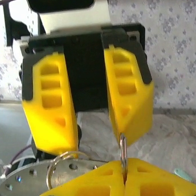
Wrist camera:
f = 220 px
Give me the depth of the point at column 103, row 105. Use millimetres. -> Estimated at 191 mm.
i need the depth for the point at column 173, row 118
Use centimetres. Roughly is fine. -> 73 cm, roughly.
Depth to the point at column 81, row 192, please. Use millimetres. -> Roughly 73 mm.
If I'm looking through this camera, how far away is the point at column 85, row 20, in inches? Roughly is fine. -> It's about 7 in away.
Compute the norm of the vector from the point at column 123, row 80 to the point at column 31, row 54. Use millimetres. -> I'd say 63 mm.
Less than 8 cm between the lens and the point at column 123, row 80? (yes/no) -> No.
